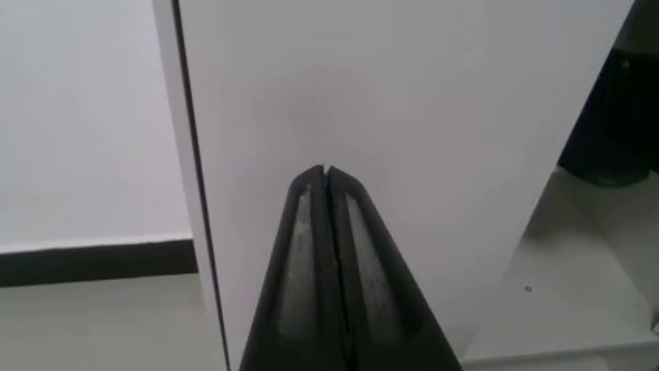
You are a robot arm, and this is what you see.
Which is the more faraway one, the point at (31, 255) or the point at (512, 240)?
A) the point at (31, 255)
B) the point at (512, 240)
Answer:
A
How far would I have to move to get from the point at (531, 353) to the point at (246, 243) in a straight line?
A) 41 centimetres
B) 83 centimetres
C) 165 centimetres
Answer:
A
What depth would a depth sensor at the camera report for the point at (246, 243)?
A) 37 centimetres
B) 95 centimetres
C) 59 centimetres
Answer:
A
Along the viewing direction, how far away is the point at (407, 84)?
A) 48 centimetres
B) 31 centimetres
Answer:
B
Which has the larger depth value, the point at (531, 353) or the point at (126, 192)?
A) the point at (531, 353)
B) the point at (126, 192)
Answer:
B
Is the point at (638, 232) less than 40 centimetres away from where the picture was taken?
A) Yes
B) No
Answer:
B
